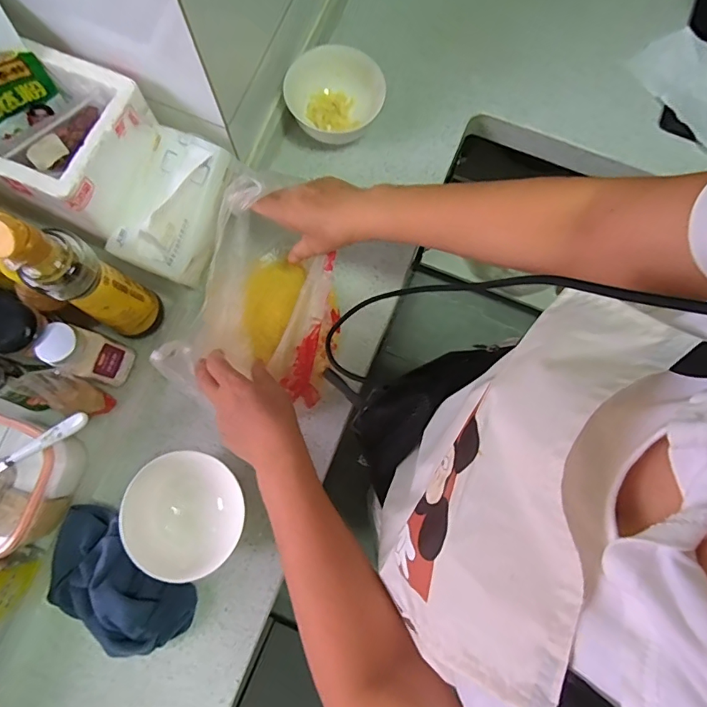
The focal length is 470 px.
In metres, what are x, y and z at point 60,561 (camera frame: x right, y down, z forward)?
(-0.319, 0.226, 0.515)

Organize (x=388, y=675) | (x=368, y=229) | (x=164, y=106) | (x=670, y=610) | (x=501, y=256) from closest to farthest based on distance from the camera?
(x=670, y=610) → (x=388, y=675) → (x=501, y=256) → (x=368, y=229) → (x=164, y=106)

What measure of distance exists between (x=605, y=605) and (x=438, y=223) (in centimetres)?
31.7

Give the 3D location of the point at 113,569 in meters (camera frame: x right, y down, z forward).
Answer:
(-0.245, 0.221, 0.483)

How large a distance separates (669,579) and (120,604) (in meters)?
0.50

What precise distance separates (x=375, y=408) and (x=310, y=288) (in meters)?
0.16

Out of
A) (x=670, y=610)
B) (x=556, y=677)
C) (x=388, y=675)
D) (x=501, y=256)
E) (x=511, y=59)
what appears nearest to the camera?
(x=670, y=610)

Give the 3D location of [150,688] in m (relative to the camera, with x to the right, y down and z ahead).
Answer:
(-0.222, 0.367, 0.518)

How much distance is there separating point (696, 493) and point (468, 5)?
0.78 meters

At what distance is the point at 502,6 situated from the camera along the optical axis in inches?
27.46

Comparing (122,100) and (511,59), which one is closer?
(122,100)

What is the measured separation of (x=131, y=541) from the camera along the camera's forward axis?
0.48m

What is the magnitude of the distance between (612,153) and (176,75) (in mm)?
565

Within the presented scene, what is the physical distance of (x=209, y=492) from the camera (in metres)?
0.51

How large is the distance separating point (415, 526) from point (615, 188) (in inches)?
10.85

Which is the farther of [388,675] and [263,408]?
[263,408]

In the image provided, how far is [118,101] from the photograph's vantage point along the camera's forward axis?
0.48 meters

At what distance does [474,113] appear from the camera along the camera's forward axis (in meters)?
0.66

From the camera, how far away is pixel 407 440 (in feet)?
1.47

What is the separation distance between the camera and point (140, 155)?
520mm

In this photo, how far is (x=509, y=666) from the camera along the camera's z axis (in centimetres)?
20.8

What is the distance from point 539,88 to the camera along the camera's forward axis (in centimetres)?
67.0

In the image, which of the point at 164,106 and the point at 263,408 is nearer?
the point at 263,408
